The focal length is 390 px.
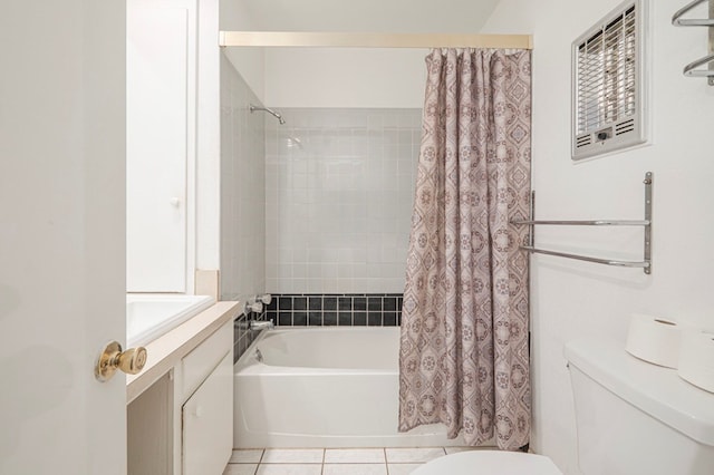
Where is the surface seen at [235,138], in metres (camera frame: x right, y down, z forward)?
(-0.65, -0.53, 2.10)

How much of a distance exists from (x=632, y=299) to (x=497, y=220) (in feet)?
2.07

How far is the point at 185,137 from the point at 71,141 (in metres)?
1.42

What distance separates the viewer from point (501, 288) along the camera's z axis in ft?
5.62

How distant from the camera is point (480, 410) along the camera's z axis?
5.76 feet

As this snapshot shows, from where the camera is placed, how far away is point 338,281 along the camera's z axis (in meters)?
2.83

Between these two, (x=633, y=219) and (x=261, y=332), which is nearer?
(x=633, y=219)

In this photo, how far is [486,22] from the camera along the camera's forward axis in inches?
98.3

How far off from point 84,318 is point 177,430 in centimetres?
82

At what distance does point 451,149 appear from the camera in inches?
67.7

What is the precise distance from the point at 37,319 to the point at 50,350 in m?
0.05

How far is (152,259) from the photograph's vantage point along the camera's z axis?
6.00 feet

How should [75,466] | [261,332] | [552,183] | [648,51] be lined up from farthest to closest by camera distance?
[261,332], [552,183], [648,51], [75,466]

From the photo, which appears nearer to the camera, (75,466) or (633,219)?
(75,466)

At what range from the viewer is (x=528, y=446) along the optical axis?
72.9 inches

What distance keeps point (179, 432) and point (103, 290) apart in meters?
0.82

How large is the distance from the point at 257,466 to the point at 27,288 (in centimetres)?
171

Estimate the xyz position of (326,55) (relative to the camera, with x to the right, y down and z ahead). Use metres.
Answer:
(-0.22, -1.30, 2.79)

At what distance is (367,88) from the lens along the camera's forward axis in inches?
111

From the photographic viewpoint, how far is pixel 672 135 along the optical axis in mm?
1054

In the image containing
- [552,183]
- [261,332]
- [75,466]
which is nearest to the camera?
[75,466]

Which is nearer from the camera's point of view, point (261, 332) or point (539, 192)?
point (539, 192)

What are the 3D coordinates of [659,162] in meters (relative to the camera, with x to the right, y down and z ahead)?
(0.84, -0.21, 1.09)
